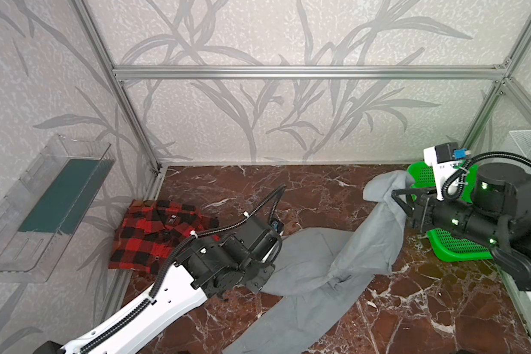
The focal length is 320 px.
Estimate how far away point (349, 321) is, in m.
0.867
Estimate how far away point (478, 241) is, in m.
0.476
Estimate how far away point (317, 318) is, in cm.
86.4
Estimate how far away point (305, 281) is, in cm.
87.4
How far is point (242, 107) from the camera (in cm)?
109.5
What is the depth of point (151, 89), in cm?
103.6
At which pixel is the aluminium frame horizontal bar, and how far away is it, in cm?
(118, 71), 96.4 cm
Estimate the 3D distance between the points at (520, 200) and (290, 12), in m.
0.741
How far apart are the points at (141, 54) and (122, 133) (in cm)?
27.6
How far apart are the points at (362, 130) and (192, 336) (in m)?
0.878
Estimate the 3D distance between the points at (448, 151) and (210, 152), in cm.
94.9
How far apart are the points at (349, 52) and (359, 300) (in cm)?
73.0
